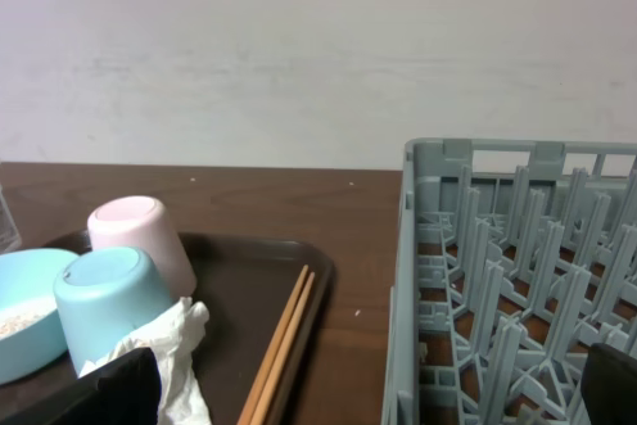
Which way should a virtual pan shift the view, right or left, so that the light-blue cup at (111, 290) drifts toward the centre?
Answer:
left
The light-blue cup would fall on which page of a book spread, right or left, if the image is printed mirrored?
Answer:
right
